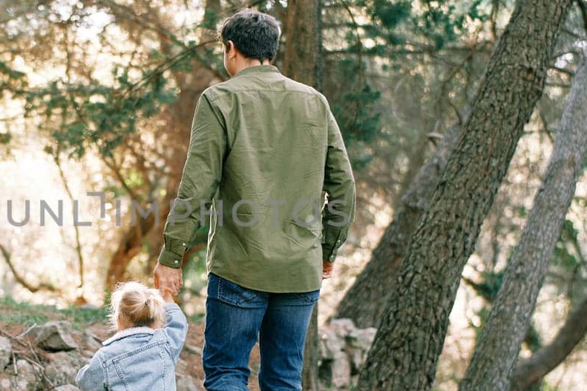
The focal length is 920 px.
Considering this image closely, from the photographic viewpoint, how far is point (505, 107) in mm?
6674

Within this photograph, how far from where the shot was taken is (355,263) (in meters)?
17.8

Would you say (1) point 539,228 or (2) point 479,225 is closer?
(2) point 479,225

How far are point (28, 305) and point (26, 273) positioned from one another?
40.4ft

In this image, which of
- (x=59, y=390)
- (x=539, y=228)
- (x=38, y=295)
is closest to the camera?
(x=59, y=390)

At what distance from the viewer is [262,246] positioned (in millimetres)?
3570

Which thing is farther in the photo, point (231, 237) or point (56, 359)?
point (56, 359)

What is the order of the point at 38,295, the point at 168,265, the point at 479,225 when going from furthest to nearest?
the point at 38,295, the point at 479,225, the point at 168,265

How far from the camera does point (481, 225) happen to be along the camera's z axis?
659cm

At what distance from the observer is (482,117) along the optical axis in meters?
6.68

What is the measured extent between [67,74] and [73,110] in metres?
1.73

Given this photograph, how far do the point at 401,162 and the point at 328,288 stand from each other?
3.91 m

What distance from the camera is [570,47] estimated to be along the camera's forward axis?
12.5 metres

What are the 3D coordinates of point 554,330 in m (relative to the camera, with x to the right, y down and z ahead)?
(5.55, 2.91, 20.52)

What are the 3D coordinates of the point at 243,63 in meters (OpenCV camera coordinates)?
(-0.21, -0.55, 3.82)

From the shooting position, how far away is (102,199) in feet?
51.1

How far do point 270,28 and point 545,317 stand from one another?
1790 cm

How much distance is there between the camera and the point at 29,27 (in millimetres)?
12533

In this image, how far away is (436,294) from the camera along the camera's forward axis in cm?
654

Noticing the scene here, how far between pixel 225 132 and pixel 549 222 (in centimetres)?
705

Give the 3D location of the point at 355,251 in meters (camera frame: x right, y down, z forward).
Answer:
(1.13, 1.05, 17.35)

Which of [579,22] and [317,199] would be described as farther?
[579,22]

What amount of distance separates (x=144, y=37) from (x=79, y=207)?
4709 mm
